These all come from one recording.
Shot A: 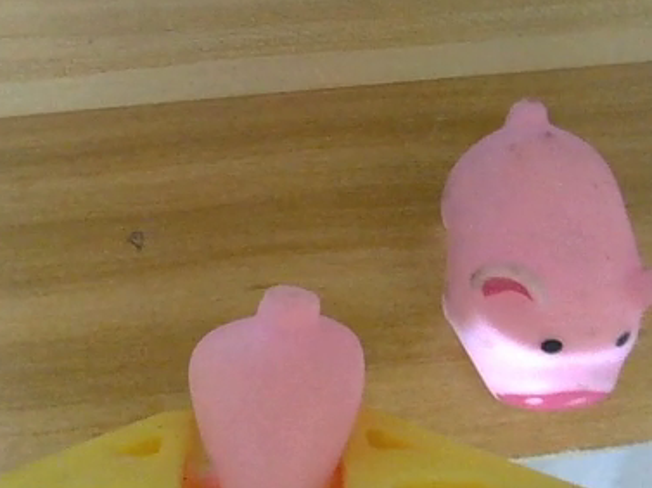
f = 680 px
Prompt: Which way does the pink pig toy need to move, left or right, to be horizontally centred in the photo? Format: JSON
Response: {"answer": "left"}

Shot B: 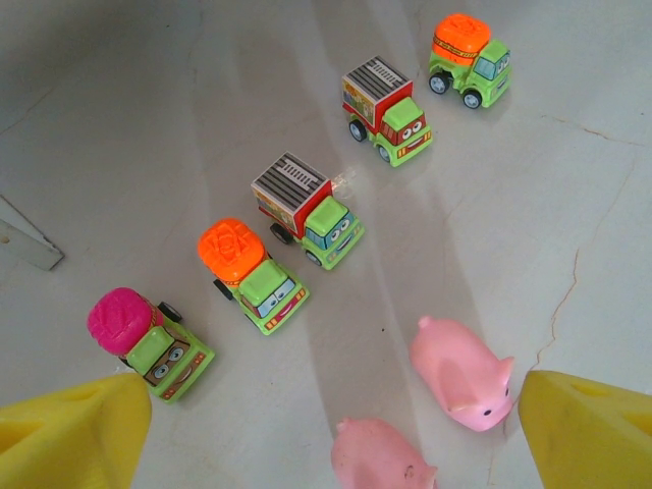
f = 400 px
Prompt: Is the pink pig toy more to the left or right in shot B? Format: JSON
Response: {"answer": "right"}

